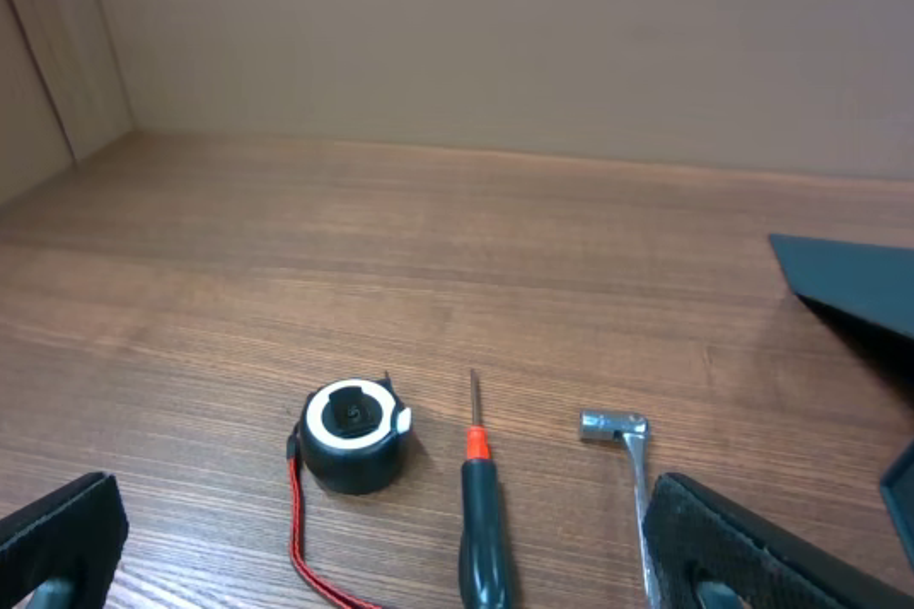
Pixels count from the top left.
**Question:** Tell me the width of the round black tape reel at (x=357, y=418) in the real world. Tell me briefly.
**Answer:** Approximately 2.0 inches.

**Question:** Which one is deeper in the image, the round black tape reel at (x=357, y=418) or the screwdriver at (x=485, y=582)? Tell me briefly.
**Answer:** The round black tape reel, by depth.

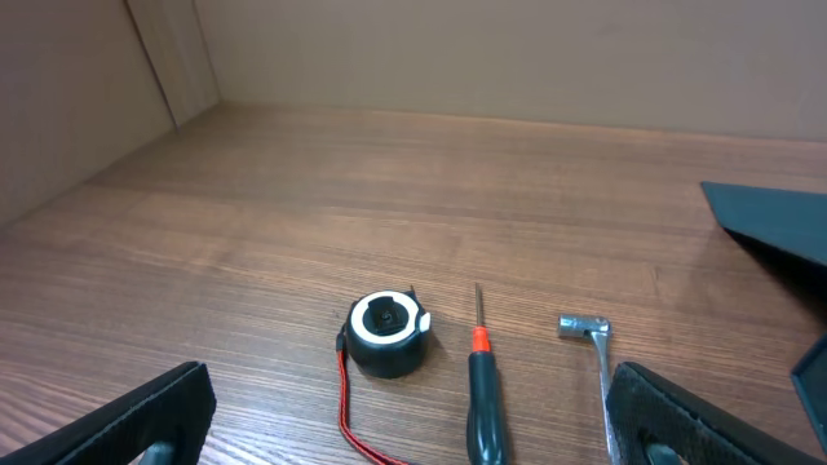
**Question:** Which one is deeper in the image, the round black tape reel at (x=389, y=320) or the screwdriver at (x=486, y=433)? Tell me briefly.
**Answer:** The round black tape reel, by depth.

